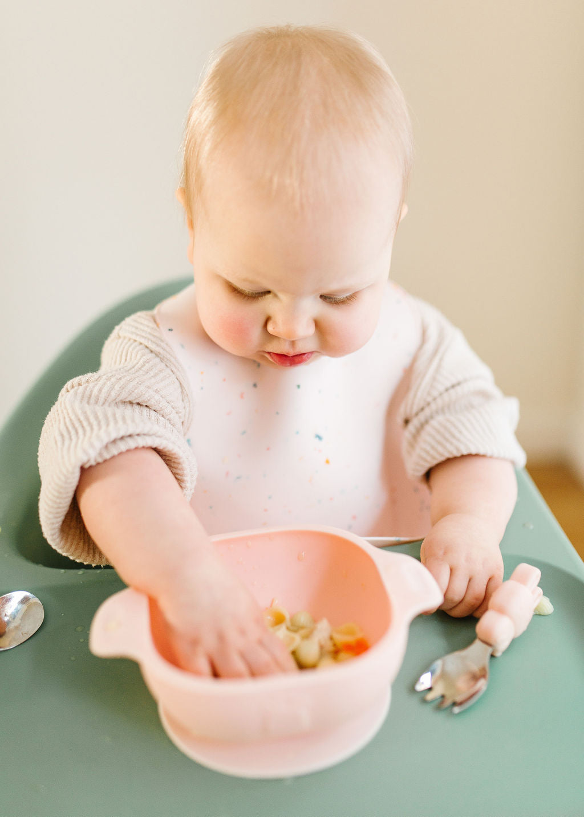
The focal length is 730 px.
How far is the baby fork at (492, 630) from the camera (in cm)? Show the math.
Edges: (540, 571), (426, 701)
True size ≈ 11.5 cm
Apparent size = √((540 − 426)² + (701 − 571)²) = 173 px
Distance = focal length × true size ÷ apparent size = 730 × 11.5 ÷ 173 = 48.5 cm
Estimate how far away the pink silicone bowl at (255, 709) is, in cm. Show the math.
Edges: (98, 608), (436, 608)
True size ≈ 18.5 cm
Apparent size = 436 − 98 = 338 px
Distance = focal length × true size ÷ apparent size = 730 × 18.5 ÷ 338 = 40.0 cm
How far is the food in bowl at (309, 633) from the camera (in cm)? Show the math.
Edges: (265, 614), (370, 645)
True size ≈ 7.2 cm
Apparent size = √((370 − 265)² + (645 − 614)²) = 109 px
Distance = focal length × true size ÷ apparent size = 730 × 7.2 ÷ 109 = 48.2 cm
